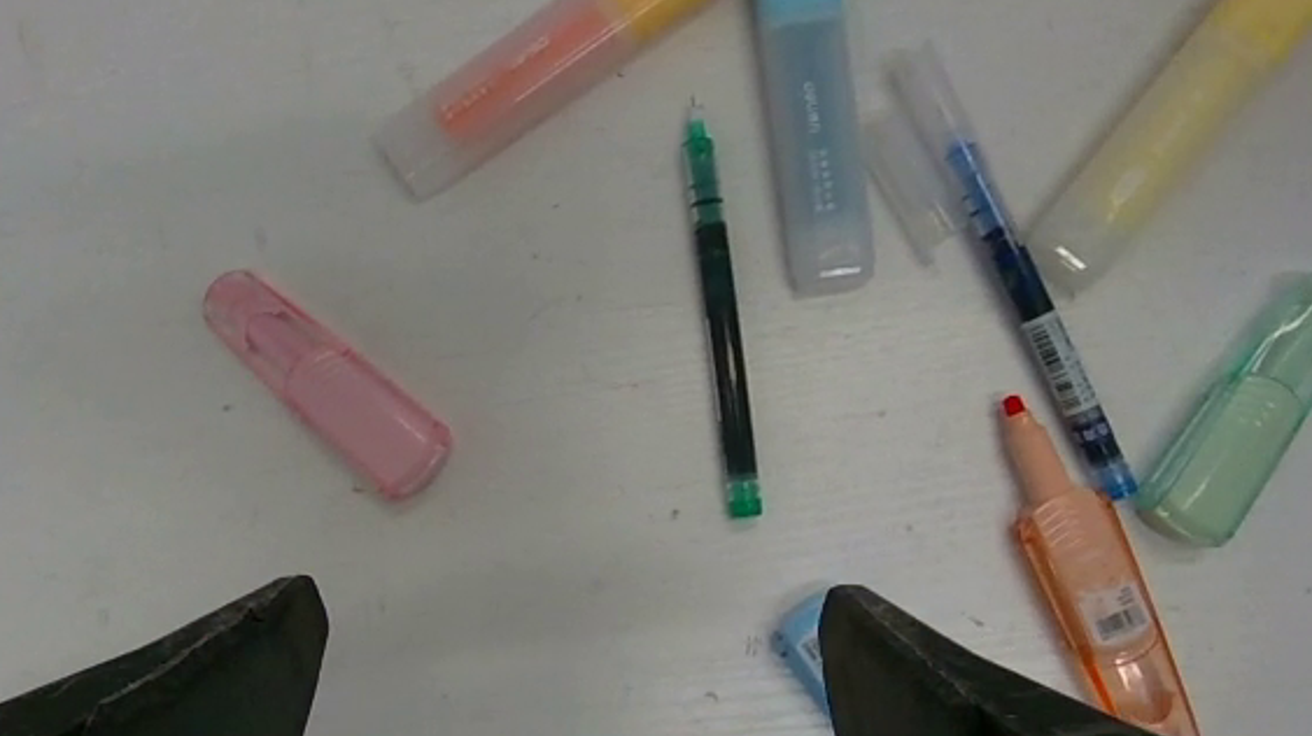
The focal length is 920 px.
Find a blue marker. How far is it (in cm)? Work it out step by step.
Position in the image: (795, 19)
Edges: (769, 116), (855, 106)
Size in the image = √((855 - 769)² + (116 - 106)²) = 87 px
True size ≈ 2.4 cm
Depth = focal length × true size / size in the image = 920 × 2.4 / 87 = 25.4 cm
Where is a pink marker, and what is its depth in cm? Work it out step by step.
Position in the image: (381, 432)
Edges: (222, 278), (433, 479)
Size in the image = √((433 - 222)² + (479 - 278)²) = 291 px
True size ≈ 8.6 cm
Depth = focal length × true size / size in the image = 920 × 8.6 / 291 = 27.2 cm
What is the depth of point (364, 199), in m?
0.274
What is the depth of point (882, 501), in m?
0.269
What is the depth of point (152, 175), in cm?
27.6
